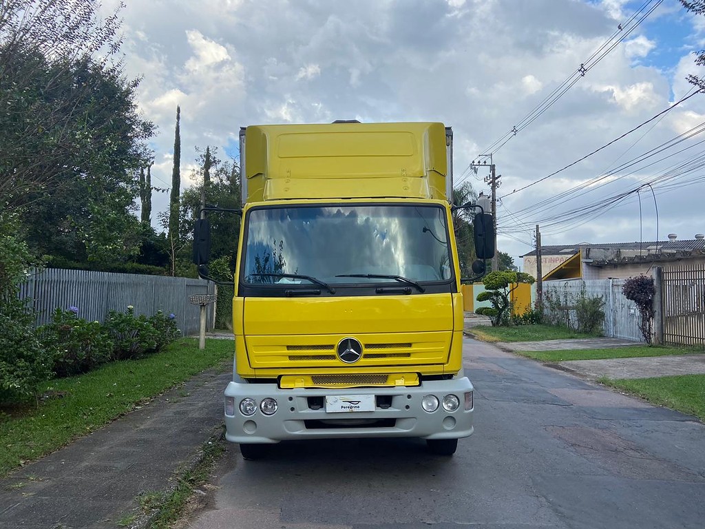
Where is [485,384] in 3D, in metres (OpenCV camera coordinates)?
(2.37, 2.13, 10.74)

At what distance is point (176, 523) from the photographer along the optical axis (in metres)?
4.47

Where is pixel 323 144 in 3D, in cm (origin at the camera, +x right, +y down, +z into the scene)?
(-30, -124, 623)

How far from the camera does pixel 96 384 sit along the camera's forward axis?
9.35 meters

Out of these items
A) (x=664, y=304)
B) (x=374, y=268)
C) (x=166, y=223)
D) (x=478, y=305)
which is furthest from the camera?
(x=478, y=305)

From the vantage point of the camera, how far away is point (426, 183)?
6.02 metres

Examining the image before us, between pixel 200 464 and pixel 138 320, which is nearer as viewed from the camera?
pixel 200 464

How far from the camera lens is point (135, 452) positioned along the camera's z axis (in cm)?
595

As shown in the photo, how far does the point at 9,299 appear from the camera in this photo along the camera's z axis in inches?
286

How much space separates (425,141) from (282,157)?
149 cm

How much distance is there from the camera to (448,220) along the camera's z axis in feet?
18.6

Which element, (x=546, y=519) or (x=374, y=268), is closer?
(x=546, y=519)

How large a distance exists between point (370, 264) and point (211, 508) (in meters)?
2.41

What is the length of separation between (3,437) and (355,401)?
3.87 m

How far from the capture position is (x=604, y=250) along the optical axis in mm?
32156

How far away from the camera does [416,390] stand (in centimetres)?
516

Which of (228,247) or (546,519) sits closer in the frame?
(546,519)

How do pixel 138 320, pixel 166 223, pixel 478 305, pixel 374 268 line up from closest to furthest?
pixel 374 268, pixel 138 320, pixel 166 223, pixel 478 305

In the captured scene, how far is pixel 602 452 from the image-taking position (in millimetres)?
6352

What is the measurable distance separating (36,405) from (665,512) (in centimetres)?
702

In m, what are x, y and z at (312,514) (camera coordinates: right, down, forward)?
(-0.30, 1.91, 4.60)

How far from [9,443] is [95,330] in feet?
13.7

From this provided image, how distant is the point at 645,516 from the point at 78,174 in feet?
30.4
